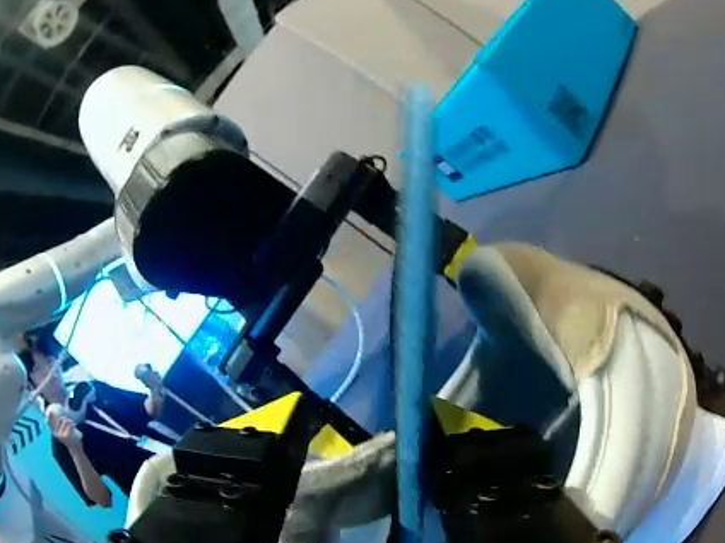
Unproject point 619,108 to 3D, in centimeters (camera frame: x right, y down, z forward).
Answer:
(26.9, -17.0, 27.7)

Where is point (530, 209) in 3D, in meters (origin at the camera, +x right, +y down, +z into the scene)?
(0.182, -0.067, 0.356)

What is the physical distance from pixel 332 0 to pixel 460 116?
189.0cm

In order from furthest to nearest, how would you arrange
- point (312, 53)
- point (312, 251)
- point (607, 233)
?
1. point (312, 53)
2. point (607, 233)
3. point (312, 251)

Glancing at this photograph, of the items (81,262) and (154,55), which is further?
(154,55)

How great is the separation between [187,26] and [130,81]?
5.104 metres

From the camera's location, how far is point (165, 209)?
11.7 centimetres

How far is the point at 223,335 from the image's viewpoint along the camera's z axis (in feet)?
6.739

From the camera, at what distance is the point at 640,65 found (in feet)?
0.875

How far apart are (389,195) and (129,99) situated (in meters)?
0.202

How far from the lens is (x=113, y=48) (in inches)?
117.98

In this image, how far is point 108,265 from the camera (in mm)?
539

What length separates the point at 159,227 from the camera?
0.394 feet

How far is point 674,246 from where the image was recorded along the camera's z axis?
0.148 m

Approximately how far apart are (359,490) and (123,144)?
234 millimetres

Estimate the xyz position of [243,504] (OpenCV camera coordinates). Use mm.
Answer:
(-25, 50, 62)

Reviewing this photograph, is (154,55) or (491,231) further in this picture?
(154,55)

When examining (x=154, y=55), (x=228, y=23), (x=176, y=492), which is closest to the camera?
(x=176, y=492)

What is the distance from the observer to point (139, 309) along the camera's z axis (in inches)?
62.75

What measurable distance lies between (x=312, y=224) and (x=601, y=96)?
0.359m

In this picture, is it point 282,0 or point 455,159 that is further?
point 282,0

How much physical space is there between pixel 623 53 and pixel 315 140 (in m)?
1.634

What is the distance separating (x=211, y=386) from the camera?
1.782 meters
